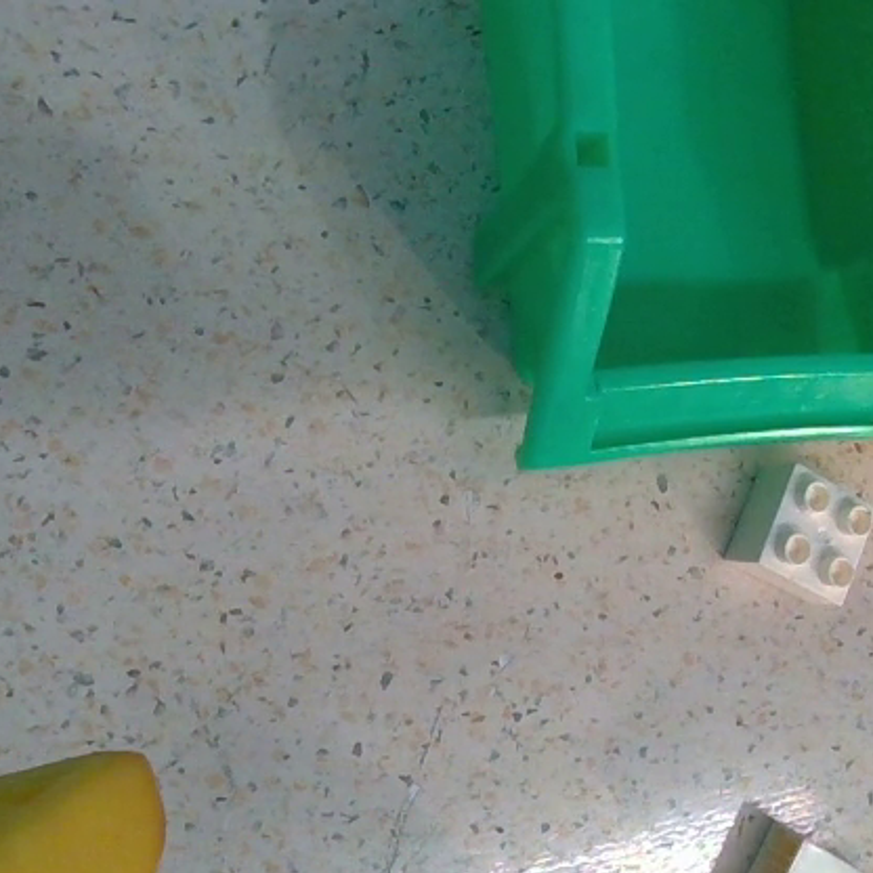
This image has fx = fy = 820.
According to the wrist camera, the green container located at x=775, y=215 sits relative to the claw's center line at 0.038m up.
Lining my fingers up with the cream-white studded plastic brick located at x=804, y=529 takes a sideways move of 0.069m right.
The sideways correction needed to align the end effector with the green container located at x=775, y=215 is 0.065m right.
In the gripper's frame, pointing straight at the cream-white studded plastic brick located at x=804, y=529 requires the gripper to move down.
